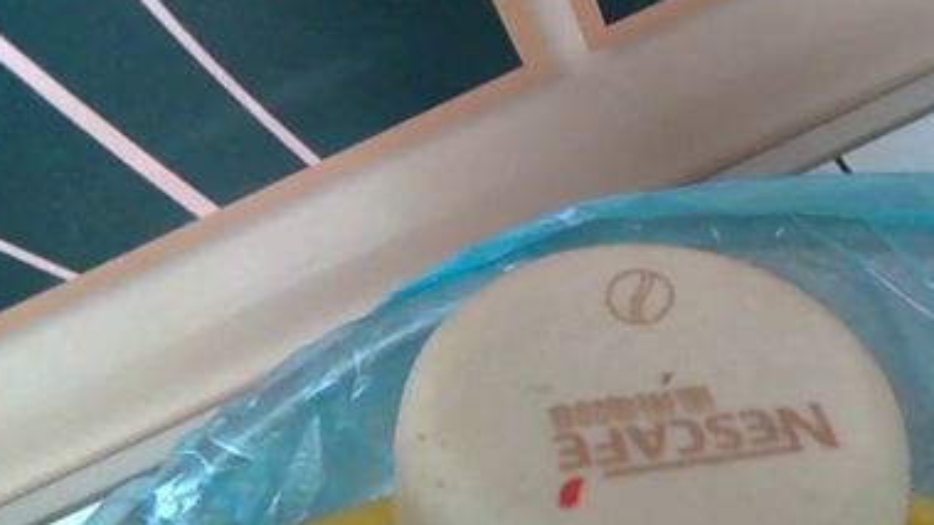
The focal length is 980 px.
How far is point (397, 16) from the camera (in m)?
0.415
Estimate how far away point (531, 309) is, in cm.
7.4
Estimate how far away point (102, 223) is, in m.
0.440
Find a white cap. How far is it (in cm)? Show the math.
Pixel: (656, 481)
Endpoints: (394, 499), (904, 508)
Span in pixels = sqrt((904 - 394)^2 + (508 - 499)^2) = 510 px
True span: about 3.3 cm
Distance = focal length * true span / span in pixels = 980 * 3.3 / 510 = 6.3 cm
